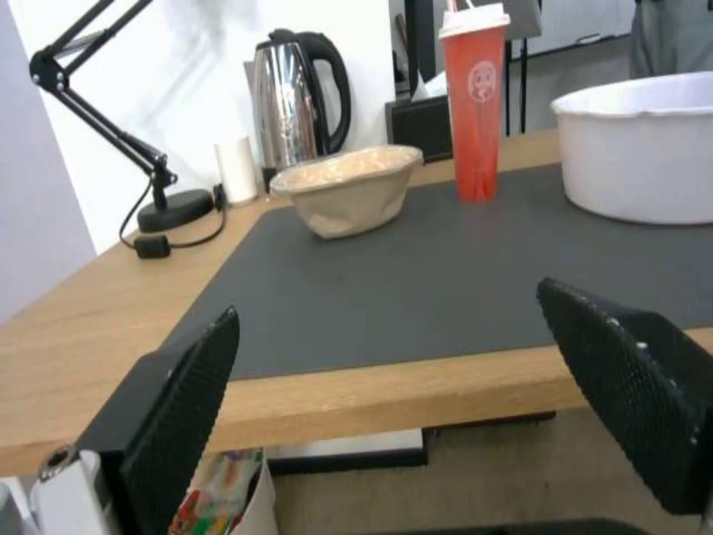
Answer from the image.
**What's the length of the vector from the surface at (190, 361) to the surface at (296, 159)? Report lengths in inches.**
The real-world distance between the surface at (190, 361) and the surface at (296, 159) is approximately 27.3 in.

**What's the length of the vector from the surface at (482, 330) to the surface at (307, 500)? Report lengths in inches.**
The real-world distance between the surface at (482, 330) and the surface at (307, 500) is approximately 38.7 in.

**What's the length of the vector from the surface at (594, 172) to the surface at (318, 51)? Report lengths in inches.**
The real-world distance between the surface at (594, 172) and the surface at (318, 51) is approximately 21.6 in.

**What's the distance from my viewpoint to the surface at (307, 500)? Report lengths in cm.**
From the viewpoint of this photo, the surface at (307, 500) is 111.0 cm away.

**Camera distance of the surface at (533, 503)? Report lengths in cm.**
In camera coordinates, the surface at (533, 503) has a depth of 100.7 cm.

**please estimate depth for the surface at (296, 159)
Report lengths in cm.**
Along the camera's viewing axis, the surface at (296, 159) is 75.1 cm out.

